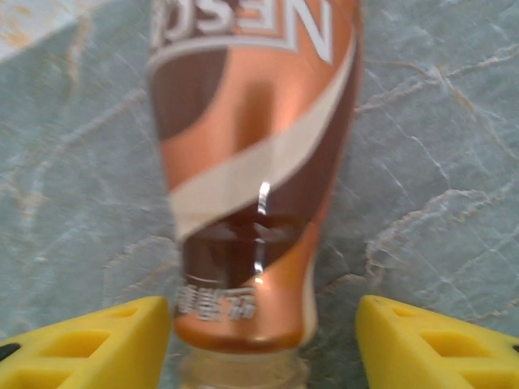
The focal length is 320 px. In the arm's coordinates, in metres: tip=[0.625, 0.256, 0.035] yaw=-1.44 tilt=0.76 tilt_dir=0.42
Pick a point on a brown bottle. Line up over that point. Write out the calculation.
Brown bottle: at (255, 79)
Spot straight below the gripper: (264, 311)
Offset right in the image ≈ 0.010 m, ignoring height (the point only appears left of the landing spot because of the viewpoint)
Offset up in the image ≈ 0.046 m
Image right, in the arm's axes = (cos(yaw), sin(yaw)) = (cos(-1.44), sin(-1.44)) = (0.130, -0.991)
Image up, in the arm's axes = (-sin(yaw), cos(yaw)) = (0.991, 0.130)
Move = offset right × image right + offset up × image up = 0.010 × (0.130, -0.991) + 0.046 × (0.991, 0.130) = (0.047, -0.004) m
Target = tip + move = (0.625, 0.256) + (0.047, -0.004) = (0.672, 0.252) m
Distance to move = √(0.047² + (-0.004)²) = 0.047 m
Lined up before the move (within 0.02 m)? 0.047 ≥ 0.02, so no
